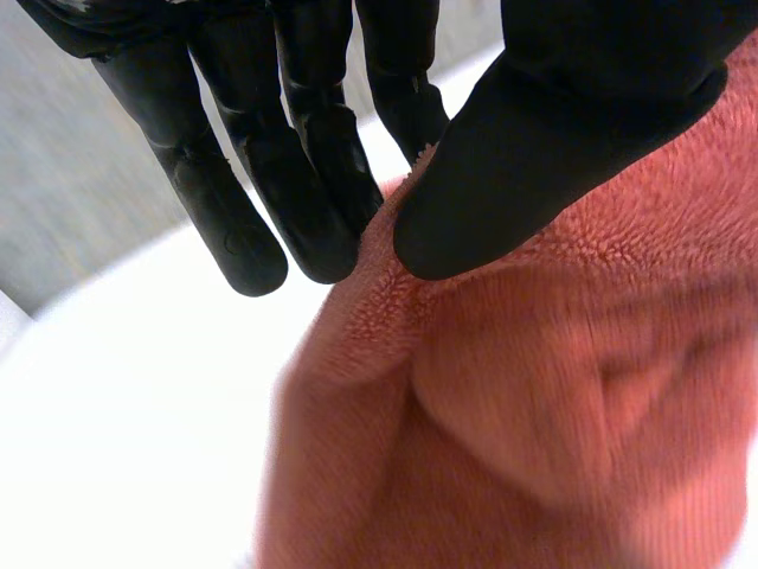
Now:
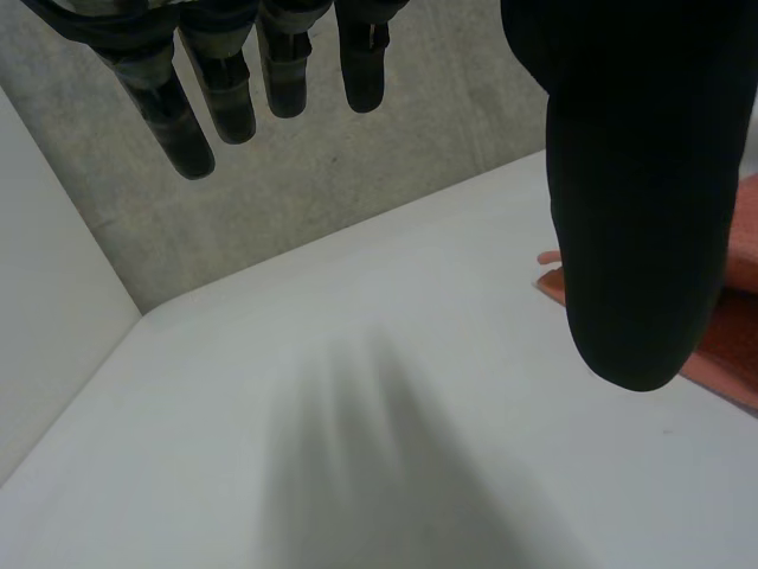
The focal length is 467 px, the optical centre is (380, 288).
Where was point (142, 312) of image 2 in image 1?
[29, 314]
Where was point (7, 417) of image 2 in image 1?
out of view
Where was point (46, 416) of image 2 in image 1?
out of view
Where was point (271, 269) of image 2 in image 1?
[168, 247]
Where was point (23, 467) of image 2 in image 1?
out of view
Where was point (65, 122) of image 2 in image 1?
out of view
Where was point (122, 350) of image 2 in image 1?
[12, 361]
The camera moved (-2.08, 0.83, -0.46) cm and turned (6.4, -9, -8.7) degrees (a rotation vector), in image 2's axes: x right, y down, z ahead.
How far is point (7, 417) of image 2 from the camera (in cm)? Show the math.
Same point in image 1: out of view, so can't triangulate
Estimated depth ≈ 39.7 cm
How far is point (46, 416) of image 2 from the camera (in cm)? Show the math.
Same point in image 1: out of view, so can't triangulate
Estimated depth ≈ 43.4 cm
